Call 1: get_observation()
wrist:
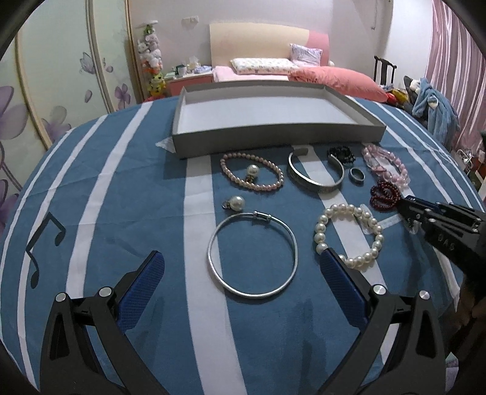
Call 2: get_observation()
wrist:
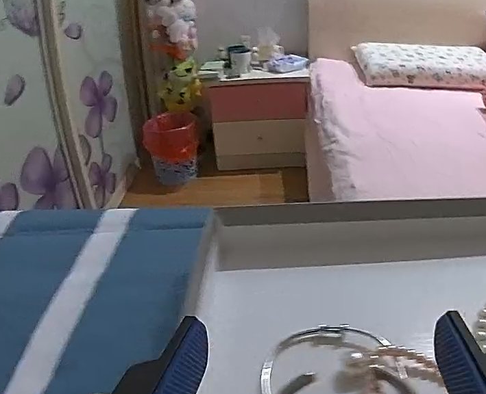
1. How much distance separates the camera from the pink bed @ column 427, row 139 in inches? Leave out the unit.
45.6
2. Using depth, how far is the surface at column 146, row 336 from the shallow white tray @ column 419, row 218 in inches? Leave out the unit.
7.5
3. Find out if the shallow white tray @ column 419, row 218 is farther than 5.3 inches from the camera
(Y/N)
Y.
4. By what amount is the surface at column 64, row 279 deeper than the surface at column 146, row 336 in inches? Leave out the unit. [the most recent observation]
2.0
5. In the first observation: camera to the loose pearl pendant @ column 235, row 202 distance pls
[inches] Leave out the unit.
6.2
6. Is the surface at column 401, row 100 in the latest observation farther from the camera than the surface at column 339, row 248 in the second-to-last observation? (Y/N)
Y.
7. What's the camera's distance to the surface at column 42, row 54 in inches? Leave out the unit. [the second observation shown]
49.5
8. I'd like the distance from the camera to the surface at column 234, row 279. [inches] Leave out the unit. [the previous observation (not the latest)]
4.8
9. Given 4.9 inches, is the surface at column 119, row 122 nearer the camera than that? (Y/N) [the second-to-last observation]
N.
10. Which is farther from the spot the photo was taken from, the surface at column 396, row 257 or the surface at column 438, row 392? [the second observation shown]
surface at column 396, row 257
